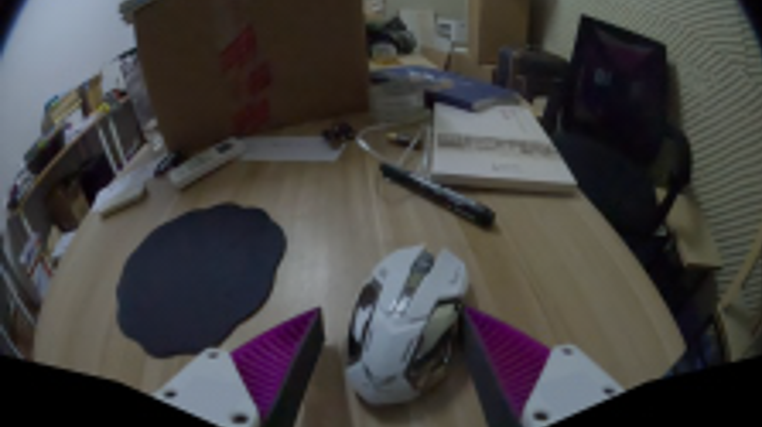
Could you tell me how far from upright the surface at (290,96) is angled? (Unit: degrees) 1
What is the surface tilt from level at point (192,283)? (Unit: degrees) 1
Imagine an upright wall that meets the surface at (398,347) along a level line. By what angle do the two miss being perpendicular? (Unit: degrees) 38
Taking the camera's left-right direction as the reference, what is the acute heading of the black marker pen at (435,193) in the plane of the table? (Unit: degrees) 45
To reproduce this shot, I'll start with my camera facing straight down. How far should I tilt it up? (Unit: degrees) 49
